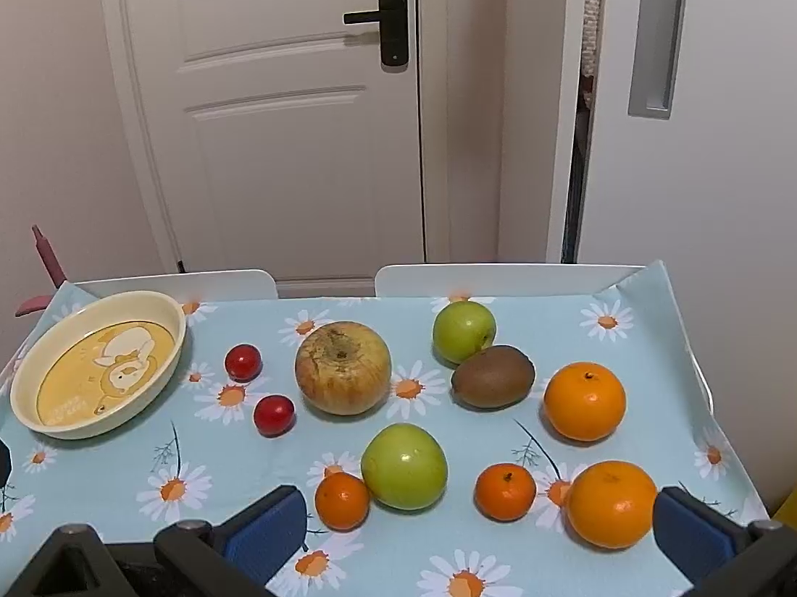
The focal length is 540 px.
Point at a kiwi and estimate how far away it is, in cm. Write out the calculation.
Location: (495, 378)
Edges: (452, 377), (534, 377)
Size in the image = 534 - 452 = 82 px
Actual size ~ 6.4 cm
Depth = focal length * actual size / size in the image = 540 * 6.4 / 82 = 42.1 cm
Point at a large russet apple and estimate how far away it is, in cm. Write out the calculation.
Location: (343, 361)
Edges: (294, 368), (390, 368)
Size in the image = 390 - 294 = 96 px
Actual size ~ 7.3 cm
Depth = focal length * actual size / size in the image = 540 * 7.3 / 96 = 41.1 cm
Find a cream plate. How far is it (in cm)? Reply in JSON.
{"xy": [105, 361], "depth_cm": 46.0}
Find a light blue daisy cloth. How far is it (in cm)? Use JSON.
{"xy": [443, 570], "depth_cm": 32.6}
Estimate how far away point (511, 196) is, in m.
1.016
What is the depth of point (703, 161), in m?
0.525
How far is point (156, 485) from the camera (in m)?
0.363
